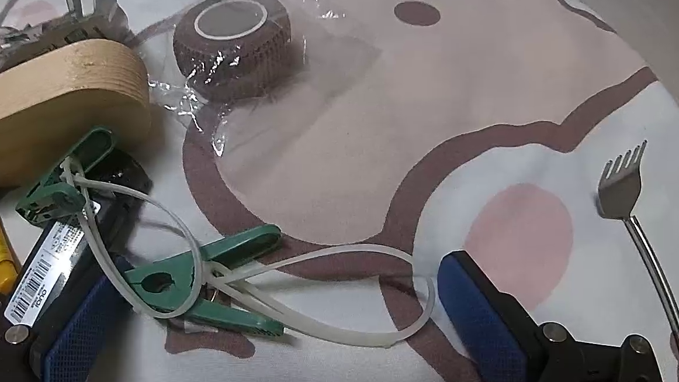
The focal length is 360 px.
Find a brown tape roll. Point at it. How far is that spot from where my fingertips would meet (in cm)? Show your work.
Where the fingertips would meet: at (288, 253), depth ≈ 12.9 cm
Brown tape roll: at (232, 39), depth ≈ 12.5 cm
Ahead = object depth - fingertip depth = 12.5 - 12.9 = -0.4 cm
Right of the fingertips ≈ -2.0 cm
Down from the fingertips ≈ -7.8 cm
Distance = √(ahead² + right² + down²) = √((-0.4)² + (-2.0)² + (-7.8)²) = 8.1 cm
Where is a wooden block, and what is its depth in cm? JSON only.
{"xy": [15, 123], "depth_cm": 9.3}
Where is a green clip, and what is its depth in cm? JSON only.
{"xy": [165, 285], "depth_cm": 9.4}
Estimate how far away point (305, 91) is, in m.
0.138
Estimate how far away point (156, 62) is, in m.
0.151
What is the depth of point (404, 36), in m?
0.156
